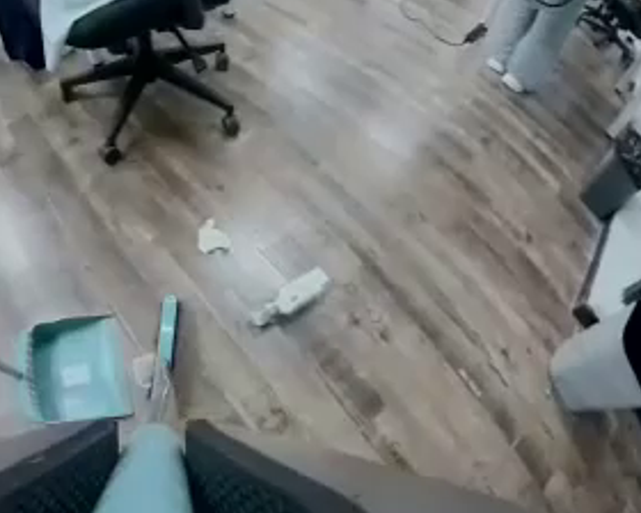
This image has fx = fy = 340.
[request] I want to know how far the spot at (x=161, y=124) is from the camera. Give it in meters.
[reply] Looks like 1.014 meters.
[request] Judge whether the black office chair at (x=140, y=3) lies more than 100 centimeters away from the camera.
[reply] no
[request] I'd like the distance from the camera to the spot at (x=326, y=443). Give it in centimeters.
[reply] Roughly 72.3 centimeters.
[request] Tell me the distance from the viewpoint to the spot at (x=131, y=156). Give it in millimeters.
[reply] Roughly 946 millimeters from the viewpoint.
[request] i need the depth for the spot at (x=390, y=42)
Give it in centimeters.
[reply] The depth is 128.9 centimeters.
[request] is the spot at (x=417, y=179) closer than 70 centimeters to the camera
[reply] no
